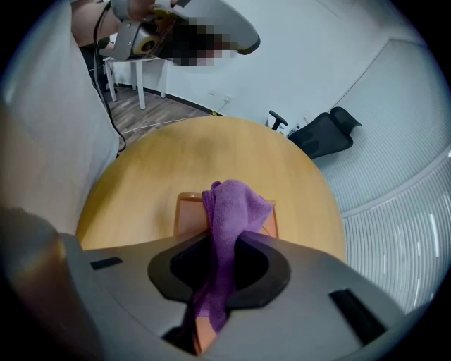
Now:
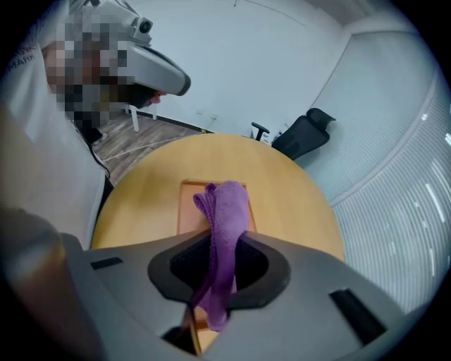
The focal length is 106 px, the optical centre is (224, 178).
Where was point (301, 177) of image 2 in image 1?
[320, 183]
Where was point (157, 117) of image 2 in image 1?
[166, 95]
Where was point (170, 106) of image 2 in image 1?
[181, 84]
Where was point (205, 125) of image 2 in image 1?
[217, 108]
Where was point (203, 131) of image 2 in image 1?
[214, 113]
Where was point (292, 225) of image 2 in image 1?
[306, 244]
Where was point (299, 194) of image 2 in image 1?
[317, 204]
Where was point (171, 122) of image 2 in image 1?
[181, 101]
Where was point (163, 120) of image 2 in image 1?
[172, 98]
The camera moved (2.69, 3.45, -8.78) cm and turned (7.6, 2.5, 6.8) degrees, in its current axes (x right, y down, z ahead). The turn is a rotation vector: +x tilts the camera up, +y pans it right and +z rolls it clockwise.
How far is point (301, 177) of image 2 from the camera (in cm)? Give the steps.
In image 1: (320, 183)
Lens distortion: too large to triangulate
Depth ≈ 55.4 cm
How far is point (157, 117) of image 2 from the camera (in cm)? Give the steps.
In image 1: (166, 95)
Lens distortion: too large to triangulate
Depth ≈ 170.4 cm
